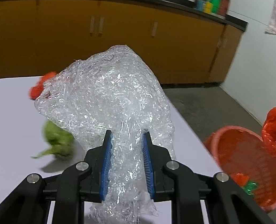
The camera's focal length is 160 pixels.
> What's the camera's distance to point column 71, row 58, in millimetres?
It's 966 millimetres away.
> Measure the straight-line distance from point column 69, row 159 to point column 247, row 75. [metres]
Best guess: 1.836 metres.
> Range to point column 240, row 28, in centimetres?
It's roughly 131.1 centimetres from the lens.
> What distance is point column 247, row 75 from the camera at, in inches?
I'd say 57.6 inches.
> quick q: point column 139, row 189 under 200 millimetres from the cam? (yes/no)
Yes.
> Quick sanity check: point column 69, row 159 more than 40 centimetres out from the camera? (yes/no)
No.
